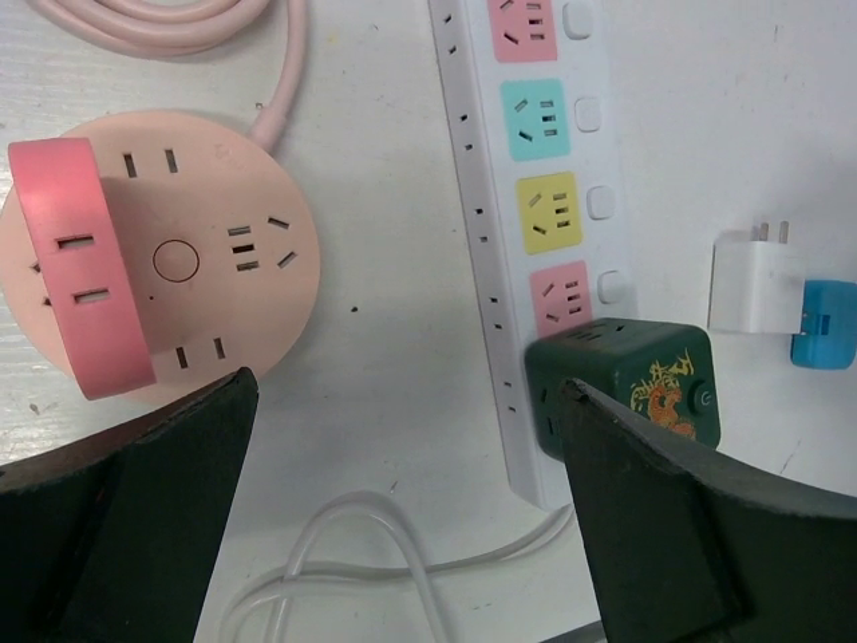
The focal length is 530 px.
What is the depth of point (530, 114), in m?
0.233
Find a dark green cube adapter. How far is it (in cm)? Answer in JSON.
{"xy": [652, 367], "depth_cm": 19.7}
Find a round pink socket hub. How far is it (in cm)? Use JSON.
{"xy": [216, 237], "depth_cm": 18.3}
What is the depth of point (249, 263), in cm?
18.9
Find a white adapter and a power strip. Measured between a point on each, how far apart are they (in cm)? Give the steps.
White adapter: pixel (759, 273), depth ≈ 31.2 cm
Power strip: pixel (525, 70), depth ≈ 23.0 cm
Difference across the image ≈ 17.7 cm
Depth difference = 31.2 - 23.0 = 8.2 cm
Total distance = √(difference across the image² + depth difference²) = √(17.7² + 8.2²) = 19.5 cm
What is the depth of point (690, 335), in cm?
20.6
